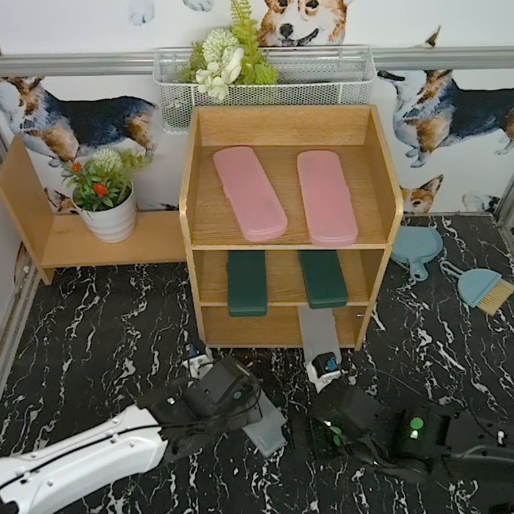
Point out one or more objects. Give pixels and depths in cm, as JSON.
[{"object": "red flower plant white pot", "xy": [103, 192], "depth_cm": 99.5}, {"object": "wooden three-tier shelf", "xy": [369, 177], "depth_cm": 86.2}, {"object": "low wooden corner shelf", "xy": [57, 240], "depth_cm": 111.7}]
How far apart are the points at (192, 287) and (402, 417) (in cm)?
39.1
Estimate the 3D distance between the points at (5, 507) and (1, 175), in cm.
65.8
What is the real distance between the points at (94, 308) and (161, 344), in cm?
18.3
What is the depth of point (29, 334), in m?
1.037
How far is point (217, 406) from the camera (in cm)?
63.2
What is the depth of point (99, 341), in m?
1.024
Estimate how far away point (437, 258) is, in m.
1.160
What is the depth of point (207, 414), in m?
0.627
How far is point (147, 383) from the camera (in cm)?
96.4
